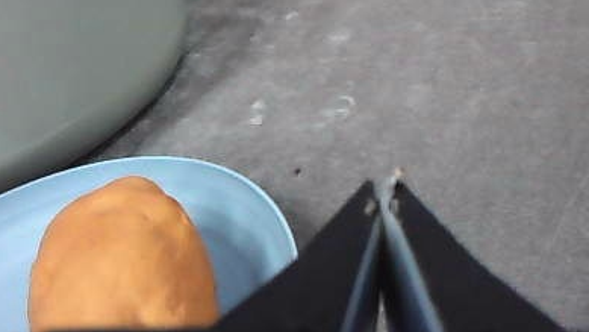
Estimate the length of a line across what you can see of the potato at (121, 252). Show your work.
True span ≈ 5.7 cm
Edge pixels: (35, 258), (205, 248)
Span in pixels = √((205 − 35)² + (258 − 248)²) = 170 px
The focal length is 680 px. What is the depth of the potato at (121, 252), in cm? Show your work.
Depth = focal length × true span / span in pixels = 680 × 5.7 / 170 = 22.8 cm
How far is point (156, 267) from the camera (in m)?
0.23
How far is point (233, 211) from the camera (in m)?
0.30
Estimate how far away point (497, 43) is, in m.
0.40
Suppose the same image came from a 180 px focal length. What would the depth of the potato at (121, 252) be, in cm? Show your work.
Depth = focal length × true span / span in pixels = 180 × 5.7 / 170 = 6.0 cm
